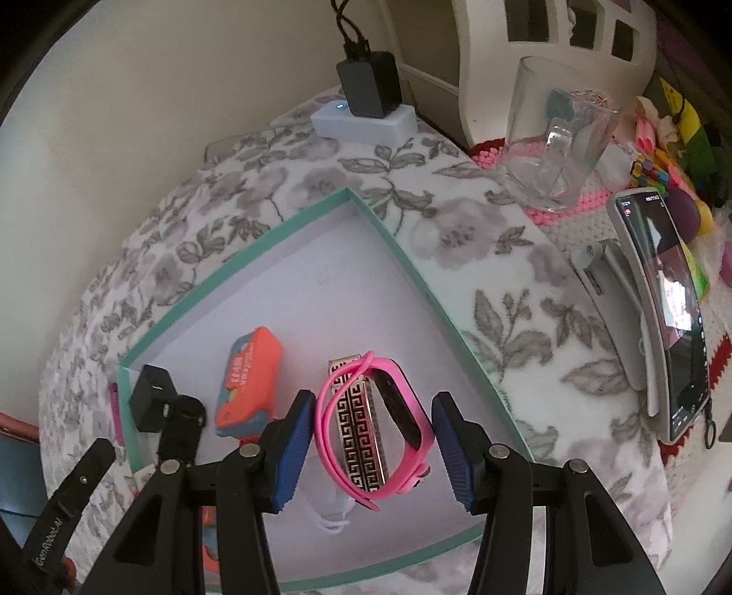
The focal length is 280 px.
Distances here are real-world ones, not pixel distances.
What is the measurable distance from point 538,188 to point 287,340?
0.238m

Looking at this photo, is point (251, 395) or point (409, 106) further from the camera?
point (409, 106)

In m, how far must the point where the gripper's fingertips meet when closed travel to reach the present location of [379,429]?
0.034

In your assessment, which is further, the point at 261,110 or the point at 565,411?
the point at 261,110

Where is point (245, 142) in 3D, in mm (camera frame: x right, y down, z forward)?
(-190, -274, 331)

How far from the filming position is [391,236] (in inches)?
6.53

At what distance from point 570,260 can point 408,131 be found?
0.195 m

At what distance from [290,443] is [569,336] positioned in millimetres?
168

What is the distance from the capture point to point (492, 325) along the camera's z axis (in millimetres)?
163

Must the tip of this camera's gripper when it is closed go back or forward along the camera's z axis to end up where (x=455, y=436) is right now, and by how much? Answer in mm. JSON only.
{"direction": "back", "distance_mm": 47}

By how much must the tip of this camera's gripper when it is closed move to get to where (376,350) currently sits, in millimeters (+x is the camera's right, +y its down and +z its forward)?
(2, -19, 45)

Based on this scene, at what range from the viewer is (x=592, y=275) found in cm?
15.5

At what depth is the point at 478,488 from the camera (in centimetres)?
6.4

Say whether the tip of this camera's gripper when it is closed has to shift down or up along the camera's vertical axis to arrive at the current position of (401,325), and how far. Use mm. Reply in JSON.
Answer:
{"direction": "up", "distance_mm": 35}

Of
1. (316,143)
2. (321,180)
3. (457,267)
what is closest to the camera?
(457,267)

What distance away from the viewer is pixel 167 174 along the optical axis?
344mm

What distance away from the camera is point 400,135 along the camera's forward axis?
22.9 centimetres

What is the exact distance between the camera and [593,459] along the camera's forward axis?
117mm

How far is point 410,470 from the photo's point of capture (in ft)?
0.361

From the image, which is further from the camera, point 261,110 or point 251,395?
point 261,110

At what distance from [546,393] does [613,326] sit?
0.239 feet

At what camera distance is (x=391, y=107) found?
0.703 ft

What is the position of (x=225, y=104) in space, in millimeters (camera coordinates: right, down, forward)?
(-232, -348, 300)

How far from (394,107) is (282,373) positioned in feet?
0.860

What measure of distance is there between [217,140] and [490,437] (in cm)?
52.0

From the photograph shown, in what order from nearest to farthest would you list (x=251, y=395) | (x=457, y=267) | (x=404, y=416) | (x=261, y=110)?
(x=404, y=416) → (x=251, y=395) → (x=457, y=267) → (x=261, y=110)

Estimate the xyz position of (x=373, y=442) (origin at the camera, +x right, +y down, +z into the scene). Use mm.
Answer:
(1, 64, 141)
